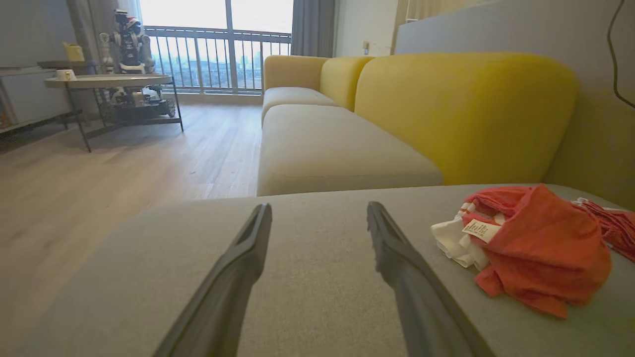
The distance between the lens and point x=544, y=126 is 0.673 metres.
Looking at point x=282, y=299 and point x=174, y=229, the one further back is point x=174, y=229.
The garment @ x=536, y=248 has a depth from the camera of 0.250 metres.
